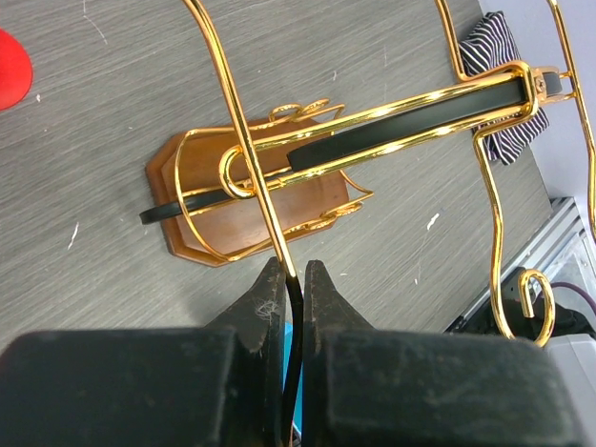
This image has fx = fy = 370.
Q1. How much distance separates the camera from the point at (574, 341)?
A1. 43.6 centimetres

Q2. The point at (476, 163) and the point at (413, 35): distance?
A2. 21.8 centimetres

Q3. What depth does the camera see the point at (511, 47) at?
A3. 58.7 centimetres

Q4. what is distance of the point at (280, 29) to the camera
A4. 43.1 centimetres

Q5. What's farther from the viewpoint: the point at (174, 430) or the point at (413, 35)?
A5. the point at (413, 35)

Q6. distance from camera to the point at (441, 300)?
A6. 55.0 centimetres

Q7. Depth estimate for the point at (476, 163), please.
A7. 58.9 centimetres

